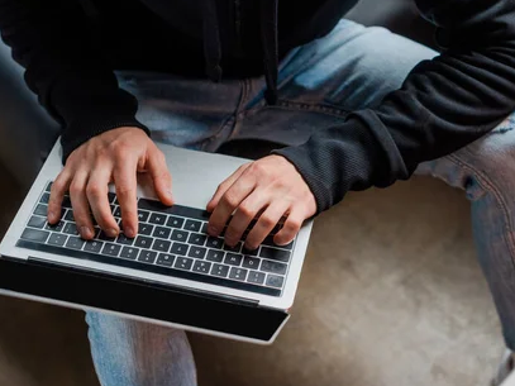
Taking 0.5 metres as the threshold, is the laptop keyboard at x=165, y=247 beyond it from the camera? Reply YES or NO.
YES.
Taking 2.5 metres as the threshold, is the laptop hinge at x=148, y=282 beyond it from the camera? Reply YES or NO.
NO.
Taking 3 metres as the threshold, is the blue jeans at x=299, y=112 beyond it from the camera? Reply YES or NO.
NO.
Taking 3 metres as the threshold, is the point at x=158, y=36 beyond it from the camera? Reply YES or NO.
NO.
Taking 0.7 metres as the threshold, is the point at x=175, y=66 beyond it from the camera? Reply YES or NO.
YES.
